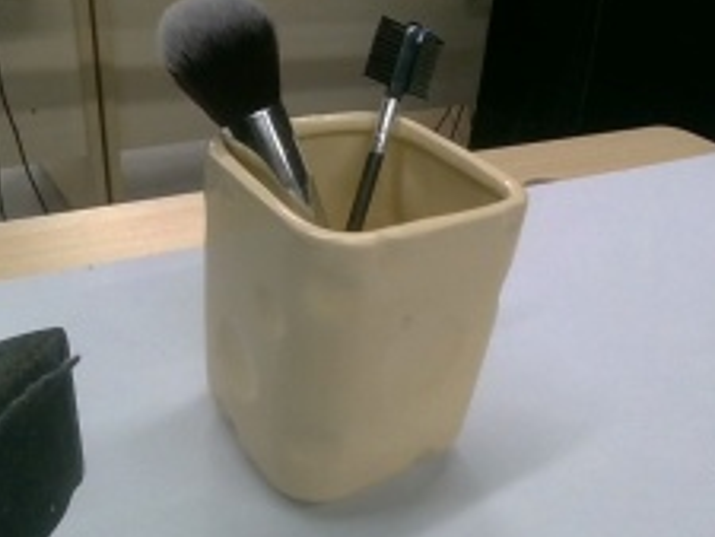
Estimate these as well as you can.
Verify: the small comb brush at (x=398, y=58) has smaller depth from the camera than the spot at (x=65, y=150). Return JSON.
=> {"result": true}
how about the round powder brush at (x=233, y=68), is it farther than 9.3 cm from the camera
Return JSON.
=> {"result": true}
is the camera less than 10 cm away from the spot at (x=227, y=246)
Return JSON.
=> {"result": false}
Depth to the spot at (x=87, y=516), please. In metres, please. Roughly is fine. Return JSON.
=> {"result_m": 0.22}
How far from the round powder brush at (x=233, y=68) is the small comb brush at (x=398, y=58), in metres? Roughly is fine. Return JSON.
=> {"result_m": 0.07}
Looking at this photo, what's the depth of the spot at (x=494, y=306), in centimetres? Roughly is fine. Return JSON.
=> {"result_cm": 22}
